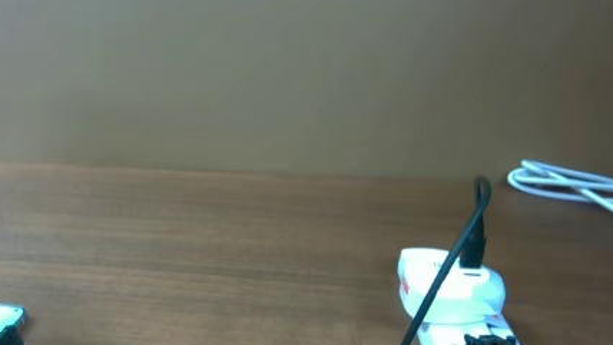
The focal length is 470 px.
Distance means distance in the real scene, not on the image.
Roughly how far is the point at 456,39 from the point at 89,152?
500mm

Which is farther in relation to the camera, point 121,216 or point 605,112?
point 605,112

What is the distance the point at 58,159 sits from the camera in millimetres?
622

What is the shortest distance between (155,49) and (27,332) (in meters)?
0.37

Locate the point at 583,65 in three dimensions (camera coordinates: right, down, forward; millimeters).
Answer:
(335, -131, 613)

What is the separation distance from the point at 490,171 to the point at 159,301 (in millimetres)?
483

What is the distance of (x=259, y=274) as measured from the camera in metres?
0.43

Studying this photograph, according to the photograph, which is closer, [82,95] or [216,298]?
[216,298]

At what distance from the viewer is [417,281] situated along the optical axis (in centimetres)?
35.2

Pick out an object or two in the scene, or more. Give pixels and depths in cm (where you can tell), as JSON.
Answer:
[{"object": "cable", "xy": [414, 327]}, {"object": "socket", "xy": [454, 317], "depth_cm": 34.4}]

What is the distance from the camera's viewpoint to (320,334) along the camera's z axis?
1.190ft

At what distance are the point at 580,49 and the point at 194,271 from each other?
527mm

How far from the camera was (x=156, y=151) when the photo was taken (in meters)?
0.62

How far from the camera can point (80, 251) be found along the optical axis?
1.424ft

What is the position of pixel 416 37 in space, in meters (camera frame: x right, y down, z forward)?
(0.130, -0.162, 0.586)

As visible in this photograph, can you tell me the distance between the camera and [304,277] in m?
0.43

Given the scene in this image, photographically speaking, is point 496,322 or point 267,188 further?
point 267,188

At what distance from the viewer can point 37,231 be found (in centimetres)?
46.0
